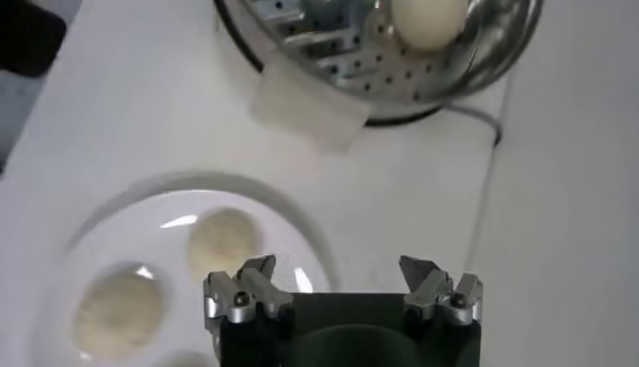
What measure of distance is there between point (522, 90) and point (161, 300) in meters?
0.578

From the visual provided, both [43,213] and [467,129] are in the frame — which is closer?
[43,213]

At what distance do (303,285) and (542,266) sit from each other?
1.158ft

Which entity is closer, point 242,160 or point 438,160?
point 242,160

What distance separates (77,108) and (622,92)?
2.561ft

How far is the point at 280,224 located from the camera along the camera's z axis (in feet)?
1.255

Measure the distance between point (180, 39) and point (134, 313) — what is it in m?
0.316

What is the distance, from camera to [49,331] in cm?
33.2

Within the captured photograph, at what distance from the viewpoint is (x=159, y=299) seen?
13.98 inches

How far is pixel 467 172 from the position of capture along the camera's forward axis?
469mm

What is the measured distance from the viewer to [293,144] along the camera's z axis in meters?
0.410

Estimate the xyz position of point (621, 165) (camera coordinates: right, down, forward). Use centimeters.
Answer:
(48.1, -3.2, 52.3)

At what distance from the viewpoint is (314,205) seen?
0.409 meters

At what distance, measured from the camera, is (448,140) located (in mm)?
466

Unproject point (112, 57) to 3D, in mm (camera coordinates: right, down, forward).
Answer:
(-241, -146, 369)

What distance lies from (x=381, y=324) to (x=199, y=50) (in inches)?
14.90

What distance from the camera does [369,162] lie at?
433 millimetres

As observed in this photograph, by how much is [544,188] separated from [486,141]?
0.369 feet

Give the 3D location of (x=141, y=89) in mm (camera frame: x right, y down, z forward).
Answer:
(-209, -110, 373)

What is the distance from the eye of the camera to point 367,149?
0.434 m

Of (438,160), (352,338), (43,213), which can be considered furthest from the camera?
(438,160)

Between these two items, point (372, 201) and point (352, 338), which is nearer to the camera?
point (352, 338)

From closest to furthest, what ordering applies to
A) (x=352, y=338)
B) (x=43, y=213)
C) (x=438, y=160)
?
(x=352, y=338), (x=43, y=213), (x=438, y=160)
